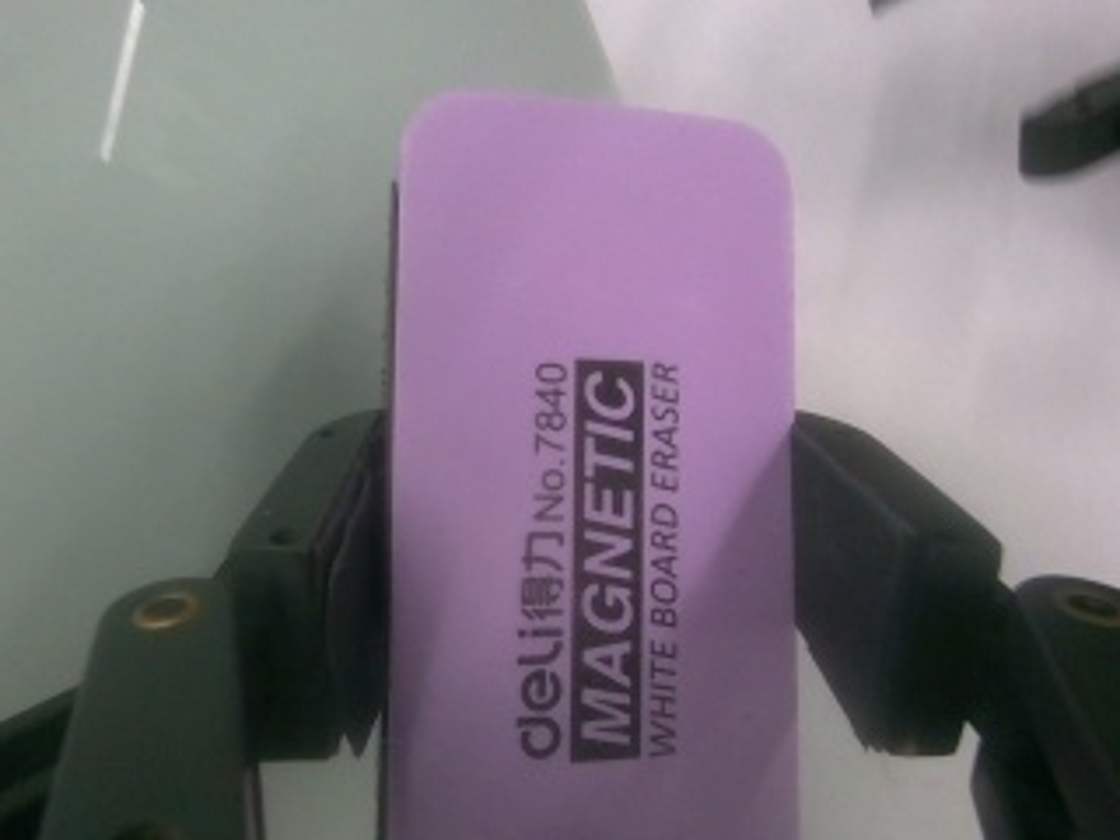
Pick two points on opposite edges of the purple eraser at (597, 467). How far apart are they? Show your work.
True size ~ 4.3 cm
Edge pixels: (393, 467), (785, 467)
Apparent size = 785 - 393 = 392 px
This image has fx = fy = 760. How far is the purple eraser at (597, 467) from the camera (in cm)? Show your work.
Depth = focal length * true size / apparent size = 760 * 4.3 / 392 = 8.3 cm
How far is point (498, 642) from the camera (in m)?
0.07
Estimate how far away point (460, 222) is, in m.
0.08
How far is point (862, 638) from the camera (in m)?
0.07
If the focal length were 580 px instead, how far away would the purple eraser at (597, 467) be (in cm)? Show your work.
Depth = focal length * true size / apparent size = 580 * 4.3 / 392 = 6.4 cm
